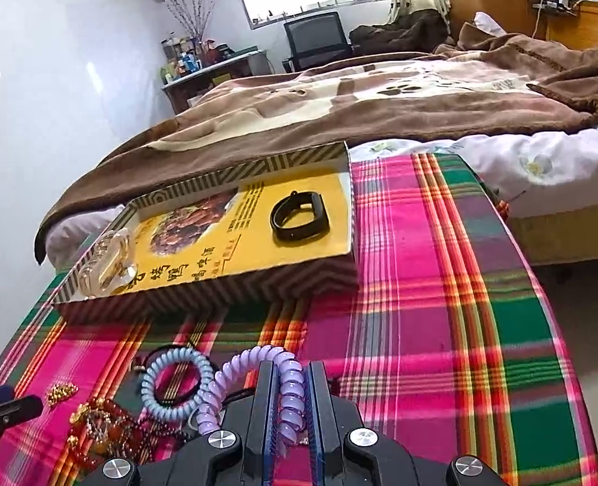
Quick check: how far is point (353, 148) from the yellow-bottomed box lid seen at (235, 292)?
Options: 8.4 in | 17.2 in
-> 17.2 in
In the actual world, the brown blanket seen at (401, 98) is how far from point (87, 418)?
Options: 36.8 in | 62.2 in
-> 36.8 in
What distance is the brown blanket seen at (401, 98) from the camera at?
Options: 49.1 in | 32.9 in
-> 32.9 in
How far back from the lens is the yellow-bottomed box lid seen at (235, 292)?
Options: 9.9 in | 21.0 in
-> 9.9 in
